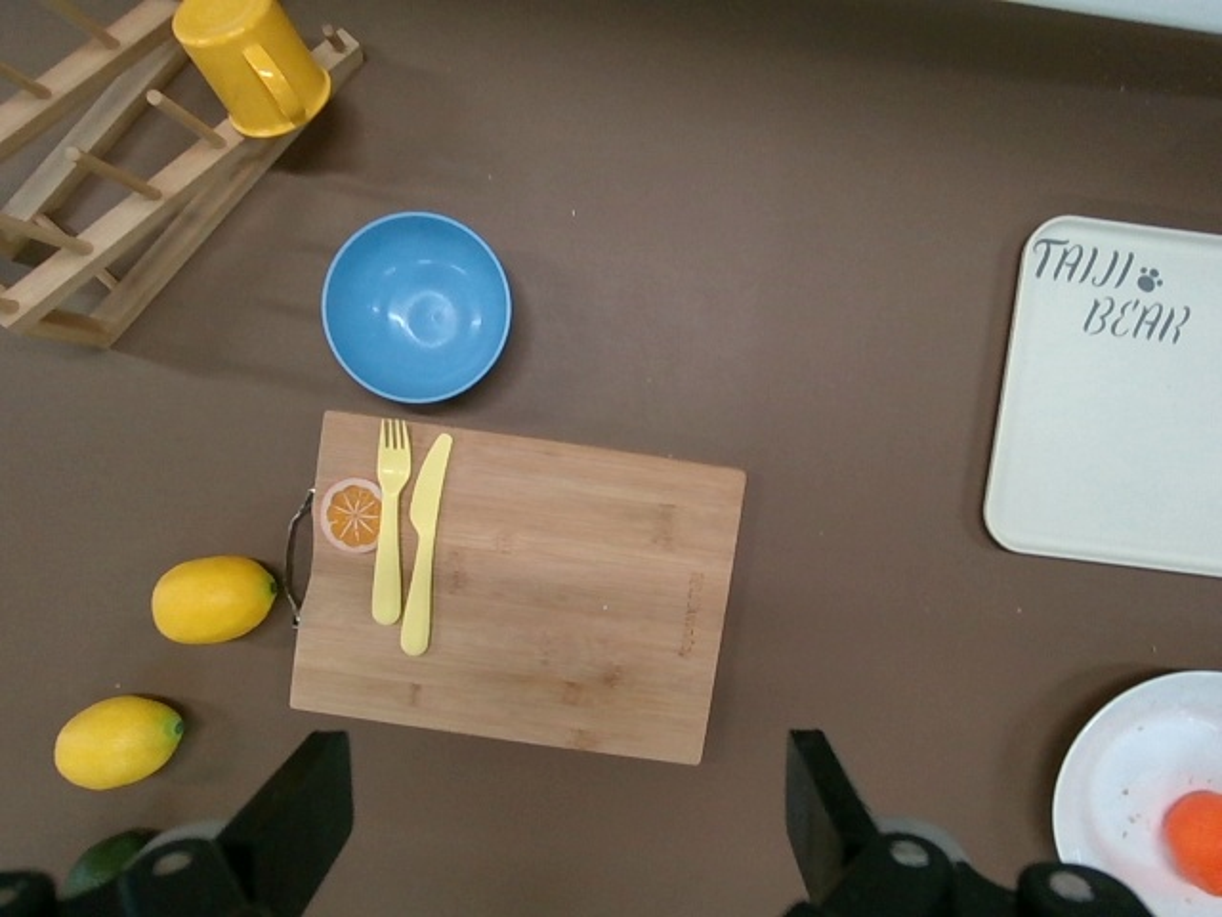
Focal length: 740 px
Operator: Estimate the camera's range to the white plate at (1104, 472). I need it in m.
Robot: It's about 0.589 m away.
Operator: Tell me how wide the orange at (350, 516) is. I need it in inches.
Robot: Around 1.8 in, I'd say.
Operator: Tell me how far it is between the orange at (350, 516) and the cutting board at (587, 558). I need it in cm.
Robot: It's about 18.6 cm.
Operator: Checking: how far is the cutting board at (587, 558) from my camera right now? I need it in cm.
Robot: Roughly 57.6 cm.
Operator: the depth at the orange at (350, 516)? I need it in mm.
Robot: Maybe 571 mm.
